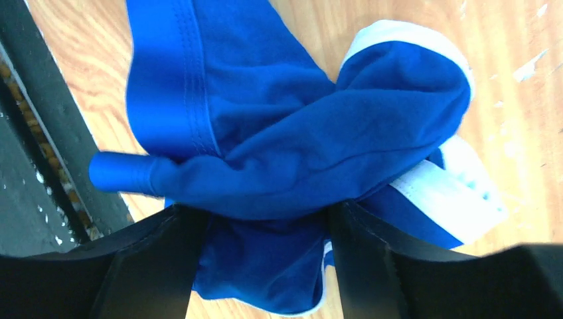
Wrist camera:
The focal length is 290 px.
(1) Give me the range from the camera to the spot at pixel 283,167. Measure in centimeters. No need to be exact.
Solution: About 10 cm.
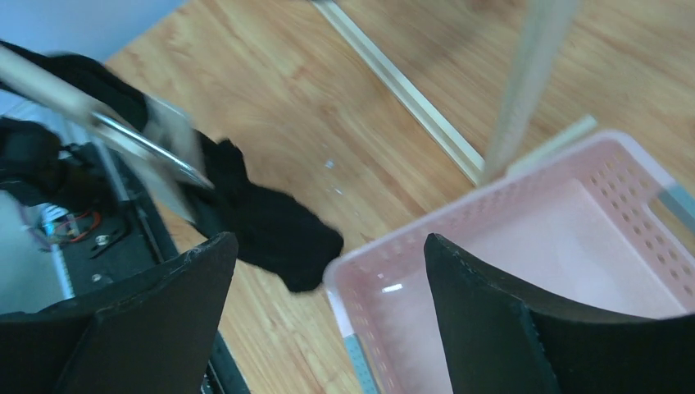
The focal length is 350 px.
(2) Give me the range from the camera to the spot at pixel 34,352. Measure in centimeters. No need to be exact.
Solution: About 5 cm.
